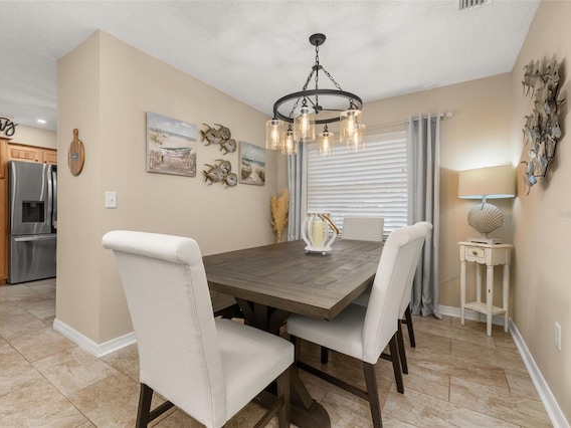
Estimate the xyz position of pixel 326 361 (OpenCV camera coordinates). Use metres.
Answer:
(0.28, 1.04, 2.06)

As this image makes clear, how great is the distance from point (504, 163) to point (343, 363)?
7.96 feet

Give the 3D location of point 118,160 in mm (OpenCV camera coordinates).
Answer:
(-1317, -422, 2211)

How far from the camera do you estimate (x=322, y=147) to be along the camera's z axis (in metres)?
2.41

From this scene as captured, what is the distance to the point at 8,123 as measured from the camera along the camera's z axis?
3.92 m

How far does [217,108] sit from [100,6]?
4.60 ft

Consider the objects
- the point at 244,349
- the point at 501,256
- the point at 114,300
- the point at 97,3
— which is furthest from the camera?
the point at 501,256

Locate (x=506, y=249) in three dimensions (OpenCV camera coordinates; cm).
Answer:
(191, 31, 263)

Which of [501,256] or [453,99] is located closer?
[501,256]

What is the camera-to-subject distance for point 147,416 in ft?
3.88

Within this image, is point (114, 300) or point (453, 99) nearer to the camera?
point (114, 300)

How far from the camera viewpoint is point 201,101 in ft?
9.69

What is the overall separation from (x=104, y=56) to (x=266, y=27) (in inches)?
48.6

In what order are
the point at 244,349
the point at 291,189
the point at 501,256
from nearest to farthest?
the point at 244,349 < the point at 501,256 < the point at 291,189

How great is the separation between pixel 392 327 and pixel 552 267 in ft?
3.16

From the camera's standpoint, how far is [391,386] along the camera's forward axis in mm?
1815

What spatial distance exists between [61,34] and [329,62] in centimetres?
214

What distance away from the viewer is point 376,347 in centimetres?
138

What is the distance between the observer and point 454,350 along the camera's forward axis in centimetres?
233

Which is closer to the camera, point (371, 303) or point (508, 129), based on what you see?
point (371, 303)

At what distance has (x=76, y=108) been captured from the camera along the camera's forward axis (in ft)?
7.40

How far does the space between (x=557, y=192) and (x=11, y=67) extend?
4.33 metres

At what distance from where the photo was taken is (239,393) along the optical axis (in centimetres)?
102
